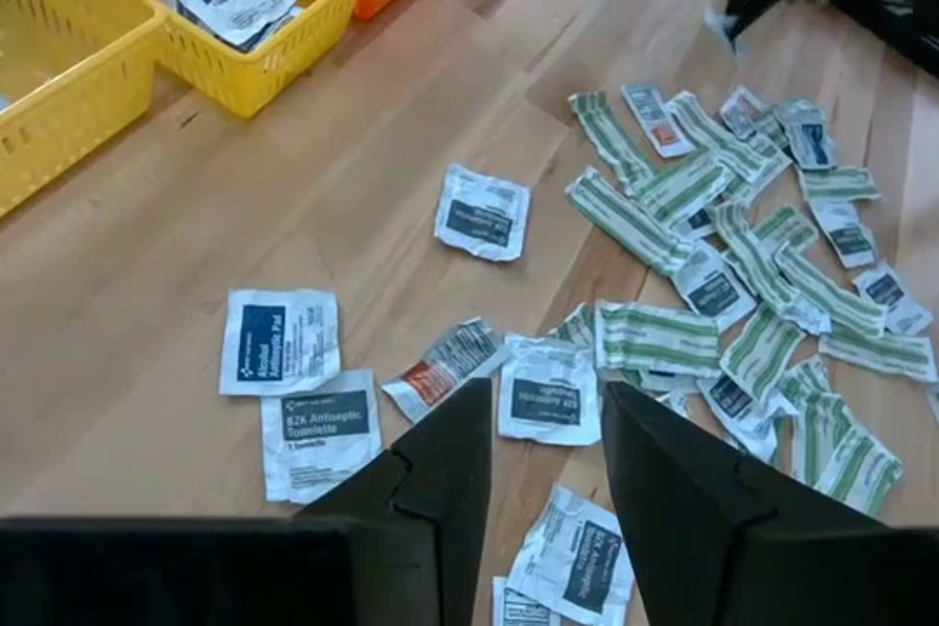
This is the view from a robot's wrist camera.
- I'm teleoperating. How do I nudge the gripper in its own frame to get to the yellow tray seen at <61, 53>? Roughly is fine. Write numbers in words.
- left: twenty-three centimetres; up: nine centimetres; forward: twenty-one centimetres
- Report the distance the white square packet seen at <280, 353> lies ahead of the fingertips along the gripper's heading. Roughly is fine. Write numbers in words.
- fourteen centimetres
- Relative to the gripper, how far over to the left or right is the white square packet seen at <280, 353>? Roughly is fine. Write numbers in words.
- left: eleven centimetres
